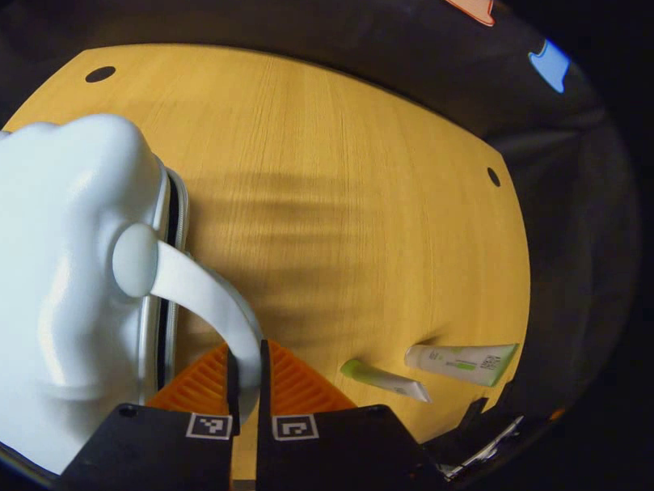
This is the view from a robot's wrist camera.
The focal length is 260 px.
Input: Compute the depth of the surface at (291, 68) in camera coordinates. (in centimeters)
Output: roughly 34.5 centimeters
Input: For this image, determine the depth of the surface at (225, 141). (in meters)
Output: roughly 0.265 meters
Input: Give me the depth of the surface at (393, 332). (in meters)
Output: roughly 0.296 meters
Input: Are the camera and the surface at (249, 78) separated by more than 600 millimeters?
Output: no
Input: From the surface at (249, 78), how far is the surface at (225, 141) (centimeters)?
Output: roughly 15.6 centimeters
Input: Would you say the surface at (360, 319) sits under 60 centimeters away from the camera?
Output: yes
